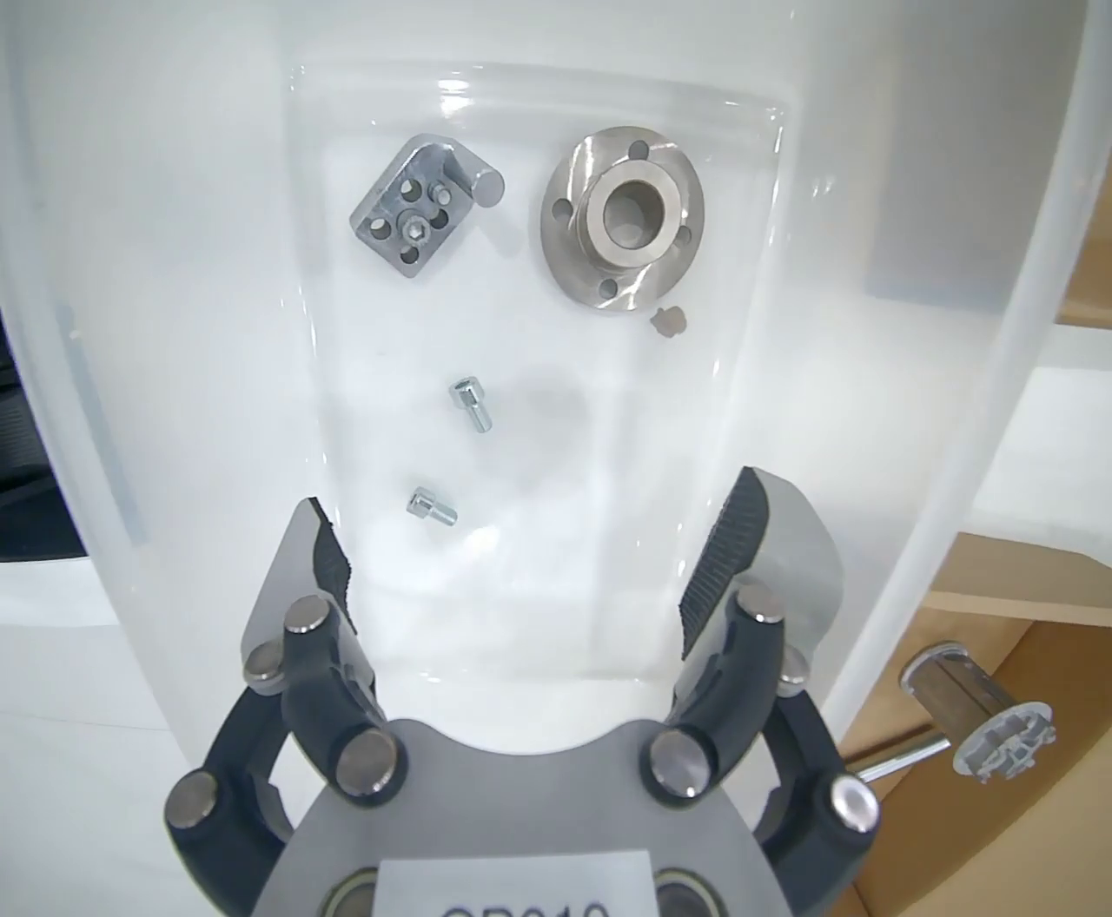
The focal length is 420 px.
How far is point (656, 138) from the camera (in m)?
0.136
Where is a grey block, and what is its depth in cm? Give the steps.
Location: (425, 203)
Edge pixels: (382, 257), (469, 151)
Size in pixels = √((469 - 382)² + (257 - 151)²) = 137 px
Actual size ≈ 4.6 cm
Depth = focal length × actual size / size in pixels = 420 × 4.6 / 137 = 14.1 cm
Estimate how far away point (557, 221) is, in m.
0.141
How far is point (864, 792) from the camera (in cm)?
6.1
